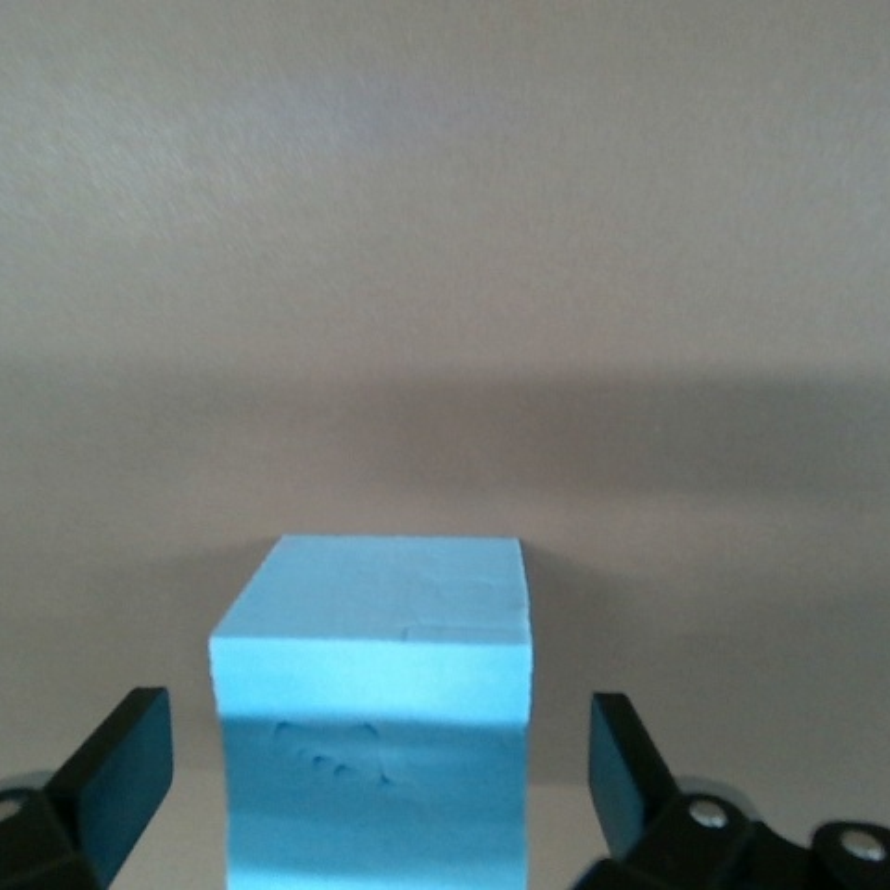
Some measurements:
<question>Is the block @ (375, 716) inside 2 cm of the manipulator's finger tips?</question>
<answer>nope</answer>
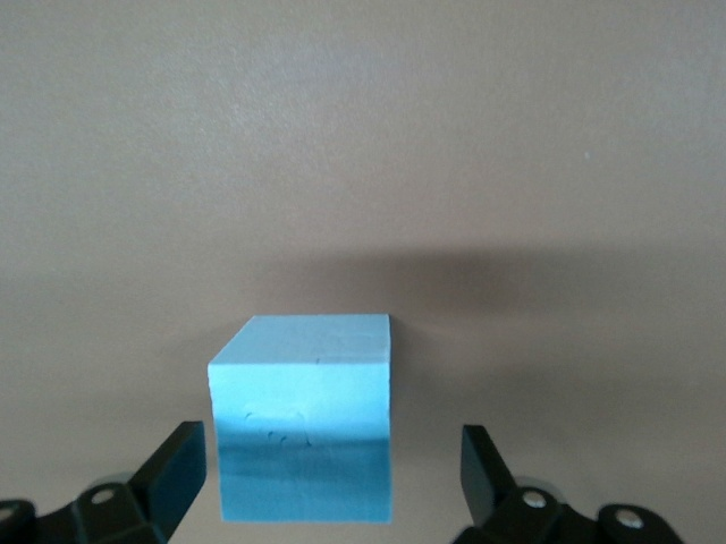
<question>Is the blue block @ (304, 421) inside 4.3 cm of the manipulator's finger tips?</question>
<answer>yep</answer>
